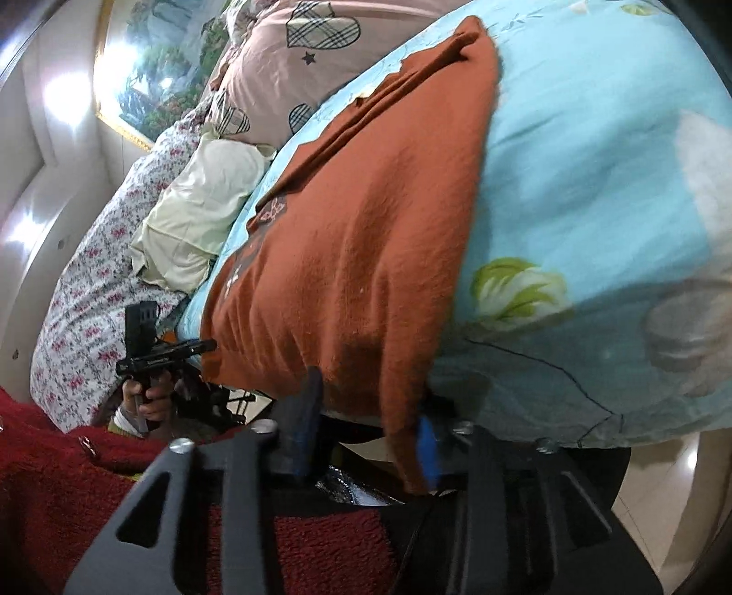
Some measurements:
The spot at [538, 216] has a depth from the camera of 62 millimeters.
As far as I can tell, the spot at [145, 262] is 621 millimeters from the camera.
From where the picture was taken, the spot at [210, 184] is about 733 millimeters away.
The estimated distance from the spot at [145, 262] to the spot at [538, 216] is 878 millimeters.
The depth at the spot at [254, 228] is 430 millimeters.
In camera coordinates, the spot at [269, 429] has a depth of 75 millimeters.
A string stretched from the spot at [443, 385] to the spot at [210, 184] would measure 906 millimeters.
For the spot at [569, 181] versus the spot at [443, 385], closer to the camera is the spot at [569, 181].
